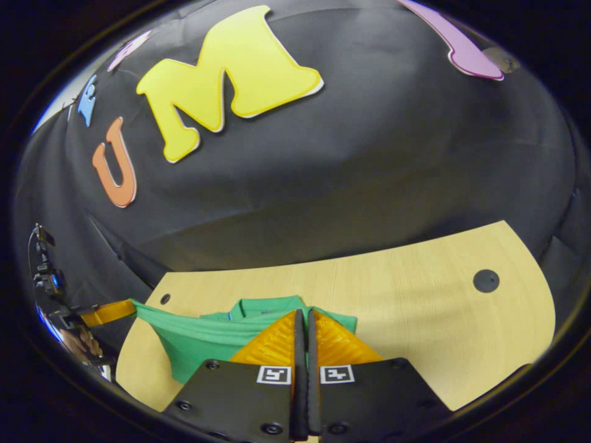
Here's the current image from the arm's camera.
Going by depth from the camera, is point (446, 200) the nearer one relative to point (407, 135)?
No
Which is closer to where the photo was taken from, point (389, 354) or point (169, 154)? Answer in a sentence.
The closer one is point (389, 354).
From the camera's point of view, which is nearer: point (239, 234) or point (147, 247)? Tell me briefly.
Point (239, 234), it seems.
